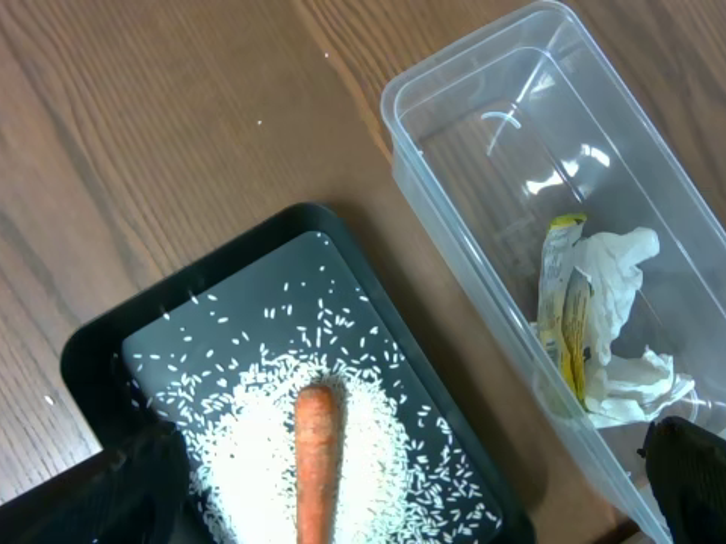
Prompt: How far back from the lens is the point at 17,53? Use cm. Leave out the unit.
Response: 36.9

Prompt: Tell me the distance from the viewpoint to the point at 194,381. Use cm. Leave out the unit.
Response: 34.1

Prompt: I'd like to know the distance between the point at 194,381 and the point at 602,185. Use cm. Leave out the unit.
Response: 31.0

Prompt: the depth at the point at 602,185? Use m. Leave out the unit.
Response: 0.328

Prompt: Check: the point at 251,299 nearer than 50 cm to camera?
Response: Yep.

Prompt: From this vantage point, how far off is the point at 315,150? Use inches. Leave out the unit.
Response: 14.4

